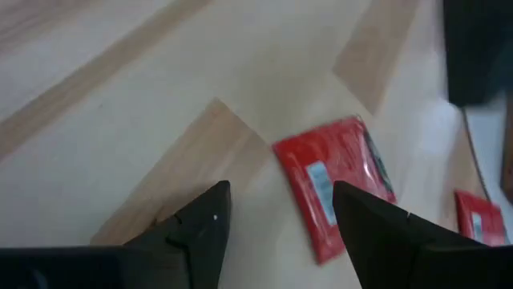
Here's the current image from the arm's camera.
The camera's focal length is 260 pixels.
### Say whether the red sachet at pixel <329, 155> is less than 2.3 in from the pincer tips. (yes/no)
yes

